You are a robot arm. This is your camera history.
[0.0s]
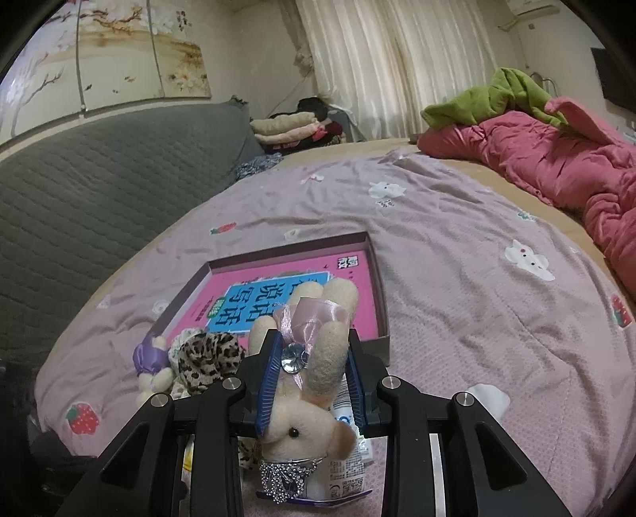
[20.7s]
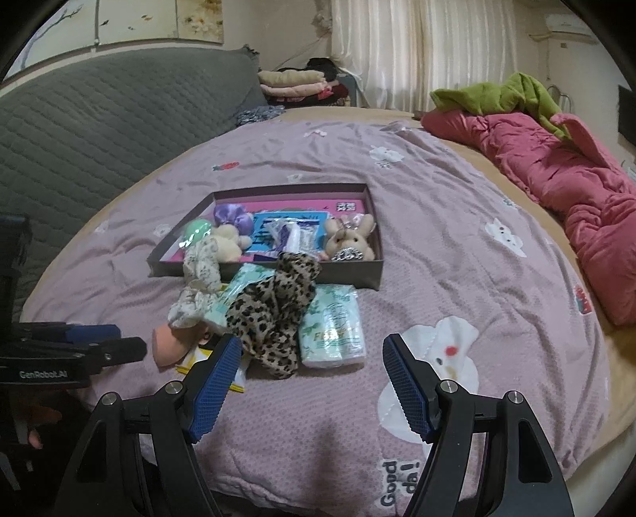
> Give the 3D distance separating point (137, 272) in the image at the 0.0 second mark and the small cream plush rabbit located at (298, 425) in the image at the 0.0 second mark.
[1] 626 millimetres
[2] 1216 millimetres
1
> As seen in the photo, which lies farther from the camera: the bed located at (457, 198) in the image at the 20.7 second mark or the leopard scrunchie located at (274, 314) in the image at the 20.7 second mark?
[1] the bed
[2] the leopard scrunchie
1
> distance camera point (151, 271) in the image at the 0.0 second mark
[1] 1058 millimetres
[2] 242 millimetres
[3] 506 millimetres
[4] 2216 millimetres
3
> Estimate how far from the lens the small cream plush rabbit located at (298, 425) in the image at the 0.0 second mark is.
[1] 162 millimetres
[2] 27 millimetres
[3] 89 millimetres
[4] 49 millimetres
3
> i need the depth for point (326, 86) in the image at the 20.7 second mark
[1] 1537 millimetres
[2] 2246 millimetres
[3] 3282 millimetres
1
